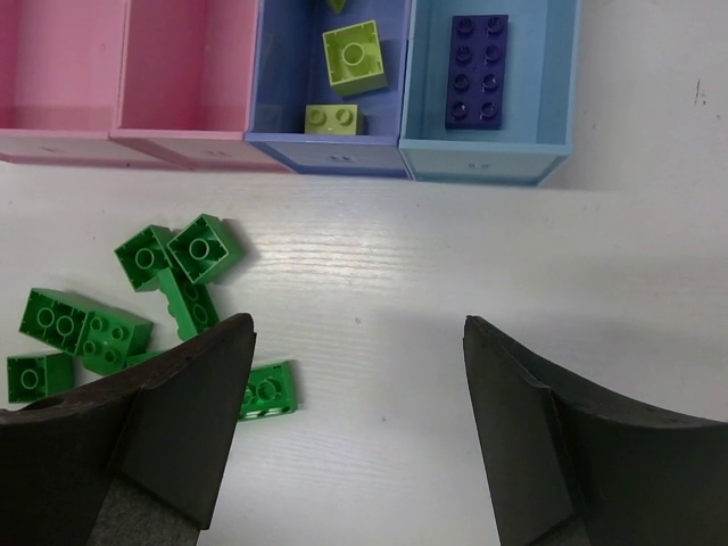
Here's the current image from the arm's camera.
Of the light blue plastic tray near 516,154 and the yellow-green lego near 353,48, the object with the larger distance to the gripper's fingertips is the yellow-green lego.
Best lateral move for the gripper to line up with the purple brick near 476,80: right.
